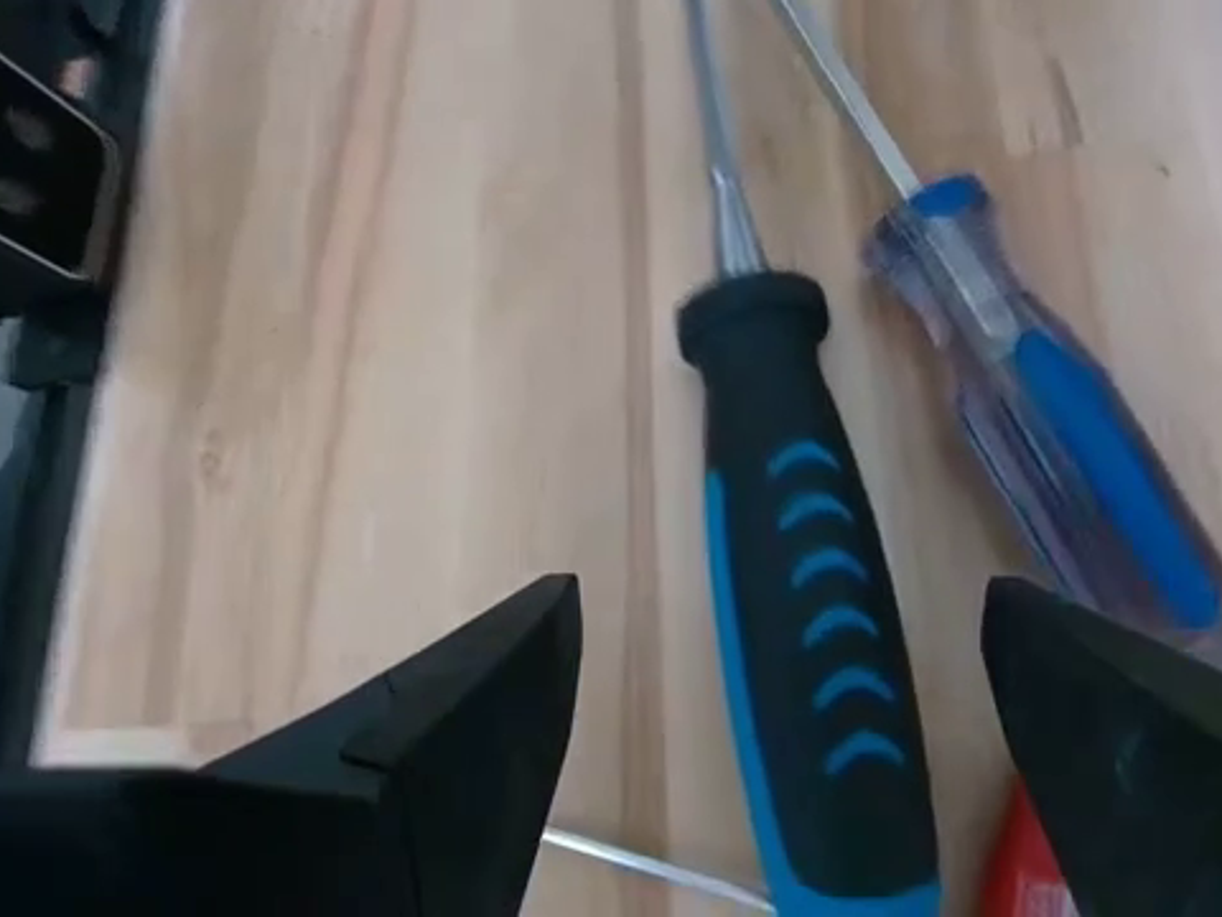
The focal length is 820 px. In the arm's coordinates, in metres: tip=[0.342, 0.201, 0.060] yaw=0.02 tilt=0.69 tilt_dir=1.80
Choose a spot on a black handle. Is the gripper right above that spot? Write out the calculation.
Black handle: pixel (810, 627)
Going straight down, the gripper lands at: (802, 627)
Offset right in the picture ≈ 0.002 m
Offset up in the picture ≈ 0.000 m
Picture right, in the arm's axes = (cos(yaw), sin(yaw)) = (cos(0.02), sin(0.02)) = (1.000, 0.020)
Picture up, in the arm's axes = (-sin(yaw), cos(yaw)) = (-0.020, 1.000)
Move = offset right × picture right + offset up × picture up = 0.002 × (1.000, 0.020) + 0.000 × (-0.020, 1.000) = (0.002, 0.000) m
New position = tip + move = (0.342, 0.201) + (0.002, 0.000) = (0.344, 0.201) m
Distance to move = √(0.002² + 0.000²) = 0.002 m
Lined up (within 0.02 m)? 0.002 < 0.02, so yes
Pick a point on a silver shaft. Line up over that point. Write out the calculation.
Silver shaft: pixel (714, 110)
Going straight down, the gripper lands at: (802, 627)
Offset right in the picture ≈ -0.019 m
Offset up in the picture ≈ 0.132 m
Picture right, in the arm's axes = (cos(yaw), sin(yaw)) = (cos(0.02), sin(0.02)) = (1.000, 0.020)
Picture up, in the arm's axes = (-sin(yaw), cos(yaw)) = (-0.020, 1.000)
Move = offset right × picture right + offset up × picture up = -0.019 × (1.000, 0.020) + 0.132 × (-0.020, 1.000) = (-0.022, 0.132) m
New position = tip + move = (0.342, 0.201) + (-0.022, 0.132) = (0.320, 0.333) m
Distance to move = √((-0.022)² + 0.132²) = 0.134 m
Already lined up (within 0.02 m)? 0.134 ≥ 0.02, so no
